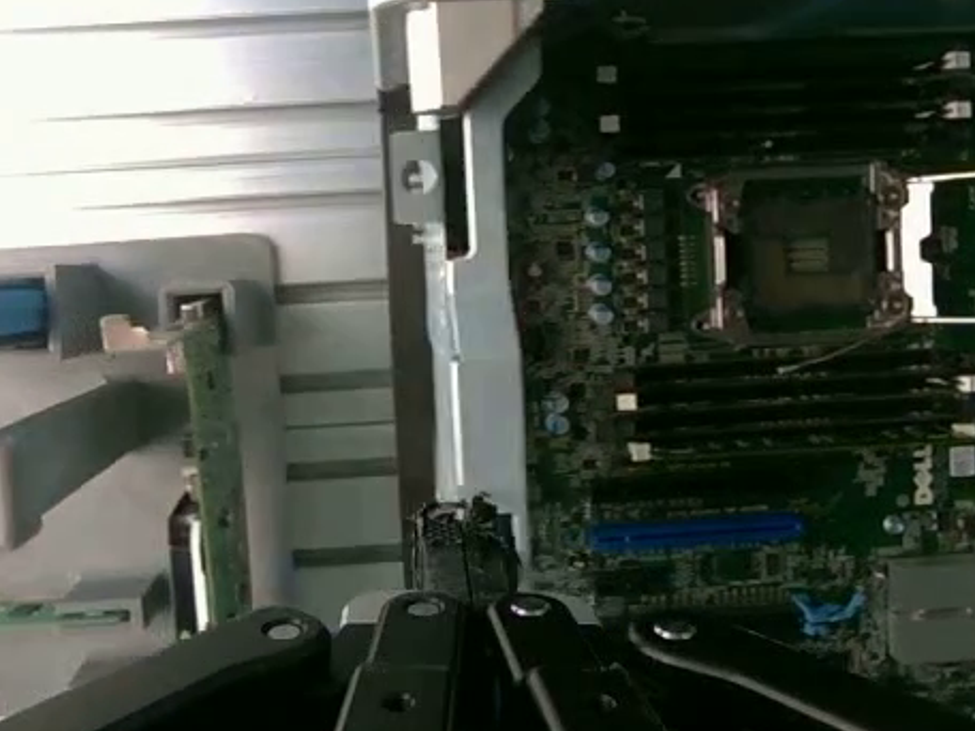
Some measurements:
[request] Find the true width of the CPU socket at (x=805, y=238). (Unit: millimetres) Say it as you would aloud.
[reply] eighty-one millimetres
